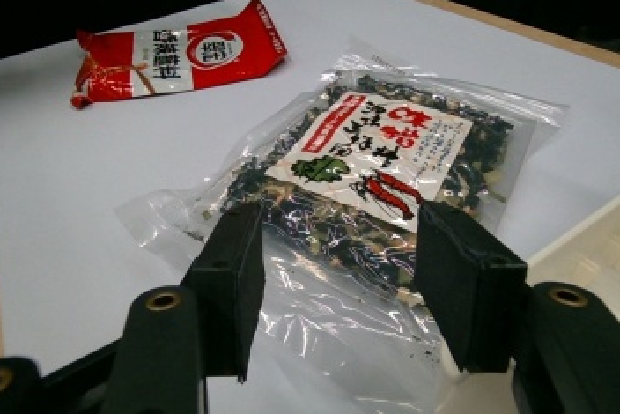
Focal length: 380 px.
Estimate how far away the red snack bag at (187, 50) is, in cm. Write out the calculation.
Real size ≈ 20.5 cm
Edge pixels: (79, 70), (277, 34)
Size in the image = √((277 - 79)² + (70 - 34)²) = 201 px
Depth = focal length × real size / size in the image = 380 × 20.5 / 201 = 38.8 cm
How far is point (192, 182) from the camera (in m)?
0.276
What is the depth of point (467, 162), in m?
0.241
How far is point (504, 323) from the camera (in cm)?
7.3
